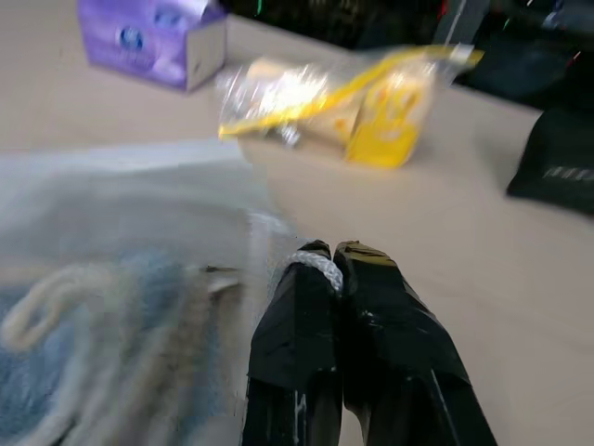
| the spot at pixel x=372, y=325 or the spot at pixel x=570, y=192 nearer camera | the spot at pixel x=372, y=325 |
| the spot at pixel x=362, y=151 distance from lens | 12.6 inches |
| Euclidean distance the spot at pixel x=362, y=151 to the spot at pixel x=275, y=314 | 10.8 inches |
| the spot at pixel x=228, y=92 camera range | 12.4 inches |
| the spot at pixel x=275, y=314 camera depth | 2.5 inches |
